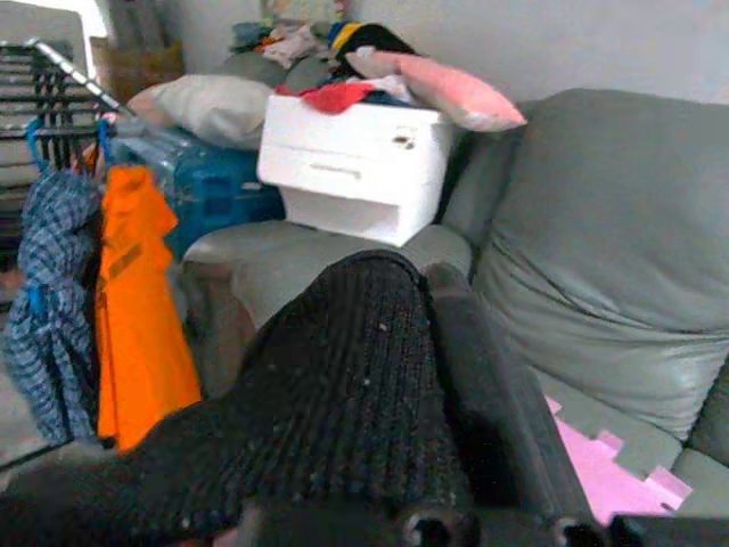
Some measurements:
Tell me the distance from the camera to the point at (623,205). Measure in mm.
841 mm
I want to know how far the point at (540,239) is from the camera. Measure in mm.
921 mm
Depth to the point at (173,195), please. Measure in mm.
990 mm
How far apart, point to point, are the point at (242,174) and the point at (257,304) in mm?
368 mm
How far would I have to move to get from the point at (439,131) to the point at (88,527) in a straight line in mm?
926 mm
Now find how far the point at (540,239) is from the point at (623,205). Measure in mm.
157 mm
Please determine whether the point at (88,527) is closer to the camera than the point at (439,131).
Yes
